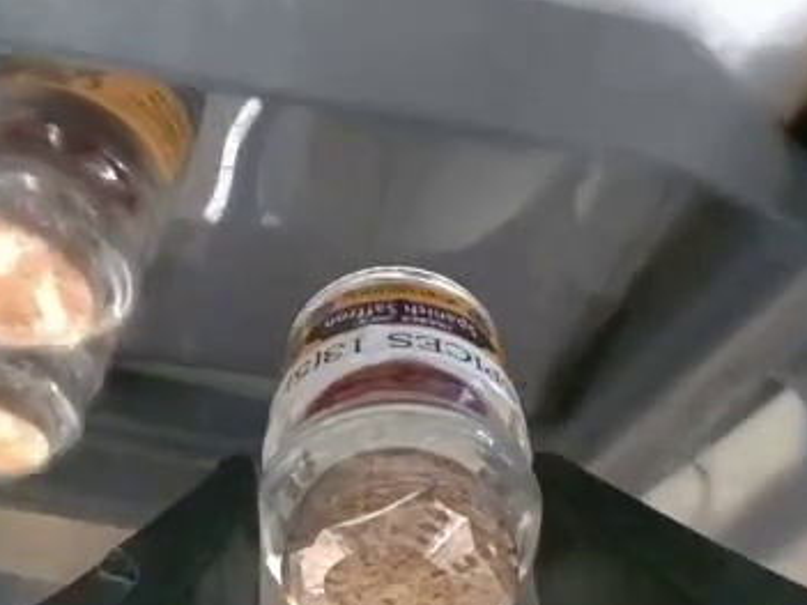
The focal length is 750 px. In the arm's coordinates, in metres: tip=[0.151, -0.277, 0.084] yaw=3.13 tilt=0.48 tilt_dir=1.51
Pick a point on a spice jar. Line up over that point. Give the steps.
Spice jar: pixel (401, 500)
Where the gripper would land: (410, 498)
Gap right in the image ≈ -0.003 m
Gap up in the image ≈ 0.020 m
Image right, in the arm's axes = (cos(yaw), sin(yaw)) = (cos(3.13), sin(3.13)) = (-1.000, 0.012)
Image up, in the arm's axes = (-sin(yaw), cos(yaw)) = (-0.012, -1.000)
Move = gap right × image right + gap up × image up = -0.003 × (-1.000, 0.012) + 0.020 × (-0.012, -1.000) = (0.003, -0.020) m
New position = tip + move = (0.151, -0.277) + (0.003, -0.020) = (0.154, -0.297) m
Distance to move = √(0.003² + (-0.020)²) = 0.02022 m
Already lined up (within 0.02 m)? 0.02022 ≥ 0.02, so no
